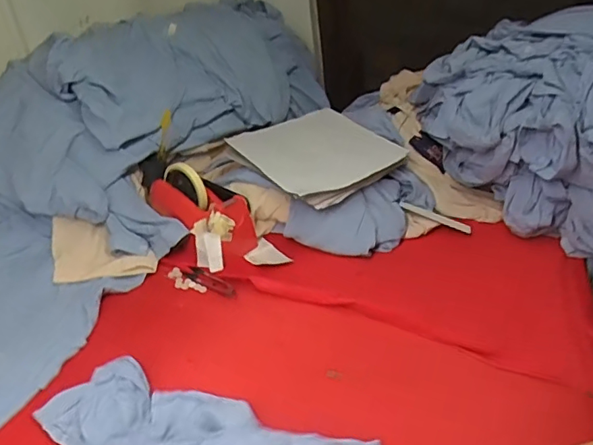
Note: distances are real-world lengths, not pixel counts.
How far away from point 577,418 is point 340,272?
1.090 ft

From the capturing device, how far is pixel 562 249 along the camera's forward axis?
0.79 metres

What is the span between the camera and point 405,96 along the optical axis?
1.02 m

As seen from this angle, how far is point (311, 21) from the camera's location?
46.96 inches

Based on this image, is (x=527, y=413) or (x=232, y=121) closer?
(x=527, y=413)

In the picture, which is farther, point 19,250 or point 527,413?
point 19,250

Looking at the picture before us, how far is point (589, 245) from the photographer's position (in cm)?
73.8

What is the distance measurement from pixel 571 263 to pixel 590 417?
0.949 ft

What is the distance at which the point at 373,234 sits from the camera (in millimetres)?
797

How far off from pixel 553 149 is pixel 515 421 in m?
0.37

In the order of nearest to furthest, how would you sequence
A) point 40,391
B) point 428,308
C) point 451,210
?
point 40,391 → point 428,308 → point 451,210

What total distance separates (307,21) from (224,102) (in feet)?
1.04

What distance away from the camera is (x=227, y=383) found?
2.001 ft

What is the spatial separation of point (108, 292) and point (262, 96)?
524 mm

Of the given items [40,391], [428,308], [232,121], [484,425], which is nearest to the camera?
[484,425]

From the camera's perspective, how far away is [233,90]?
105.0 cm

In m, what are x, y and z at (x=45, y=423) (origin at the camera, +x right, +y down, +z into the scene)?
(-0.264, 0.211, 0.559)

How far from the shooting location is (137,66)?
96.3 centimetres

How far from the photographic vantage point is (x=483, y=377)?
0.58 metres

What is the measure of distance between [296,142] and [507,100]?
0.36m

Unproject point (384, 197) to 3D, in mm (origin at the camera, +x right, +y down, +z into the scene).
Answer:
(141, -41, 847)

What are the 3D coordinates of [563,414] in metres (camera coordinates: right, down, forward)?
(0.278, 0.199, 0.545)

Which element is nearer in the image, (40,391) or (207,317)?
(40,391)
